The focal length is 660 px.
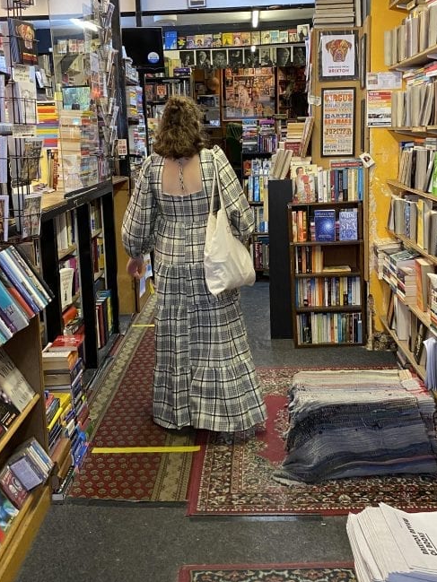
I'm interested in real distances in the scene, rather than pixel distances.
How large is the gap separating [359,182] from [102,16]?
230 cm

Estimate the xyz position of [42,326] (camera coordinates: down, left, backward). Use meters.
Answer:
(0.20, 0.98, -3.75)

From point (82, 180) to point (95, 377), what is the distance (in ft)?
4.28

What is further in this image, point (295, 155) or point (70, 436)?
point (295, 155)

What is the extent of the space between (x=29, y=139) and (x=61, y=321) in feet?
4.49

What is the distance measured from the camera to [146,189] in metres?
3.41

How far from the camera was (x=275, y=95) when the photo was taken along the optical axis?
8382 millimetres

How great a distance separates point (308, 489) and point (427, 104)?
2.20 meters

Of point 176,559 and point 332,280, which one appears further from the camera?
point 332,280

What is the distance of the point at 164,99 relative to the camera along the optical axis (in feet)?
27.0

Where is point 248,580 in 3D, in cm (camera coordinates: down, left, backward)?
(105, -11, -246)

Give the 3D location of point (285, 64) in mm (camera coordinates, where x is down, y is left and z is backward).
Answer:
(-2889, -856, -8305)

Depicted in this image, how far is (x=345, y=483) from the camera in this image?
3104mm

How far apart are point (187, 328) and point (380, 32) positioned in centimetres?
277

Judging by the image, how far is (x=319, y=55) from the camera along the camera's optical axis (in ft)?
16.8

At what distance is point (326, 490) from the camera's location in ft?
10.0

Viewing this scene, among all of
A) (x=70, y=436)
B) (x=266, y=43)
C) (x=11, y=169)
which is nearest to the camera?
(x=11, y=169)

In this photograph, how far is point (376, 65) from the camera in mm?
4782

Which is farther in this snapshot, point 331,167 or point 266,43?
point 266,43

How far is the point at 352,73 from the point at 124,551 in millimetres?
3920

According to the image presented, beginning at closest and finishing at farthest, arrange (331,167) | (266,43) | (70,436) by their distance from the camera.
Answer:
(70,436) < (331,167) < (266,43)

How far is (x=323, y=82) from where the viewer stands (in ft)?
17.0

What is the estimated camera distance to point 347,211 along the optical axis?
16.4 feet
